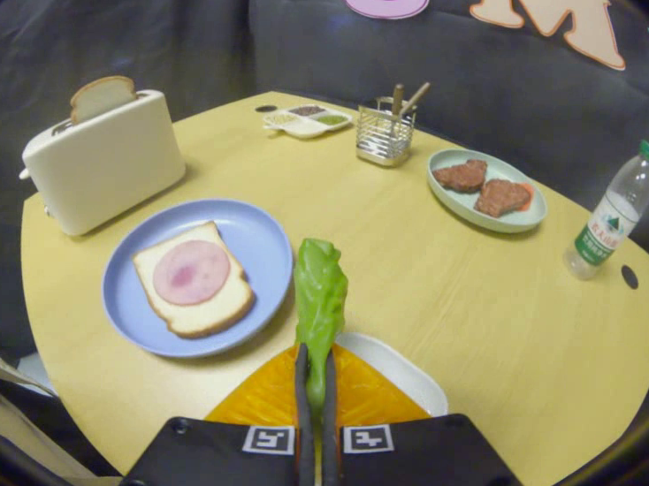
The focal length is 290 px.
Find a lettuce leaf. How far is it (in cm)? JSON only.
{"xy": [323, 289], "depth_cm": 15.0}
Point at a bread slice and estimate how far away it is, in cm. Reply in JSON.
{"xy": [201, 320], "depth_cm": 22.3}
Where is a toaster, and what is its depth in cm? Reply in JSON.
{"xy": [103, 163], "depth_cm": 28.2}
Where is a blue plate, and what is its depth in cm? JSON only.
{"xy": [252, 231], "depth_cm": 31.8}
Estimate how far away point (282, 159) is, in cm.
46.9
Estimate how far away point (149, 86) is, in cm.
62.2
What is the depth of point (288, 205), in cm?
38.4
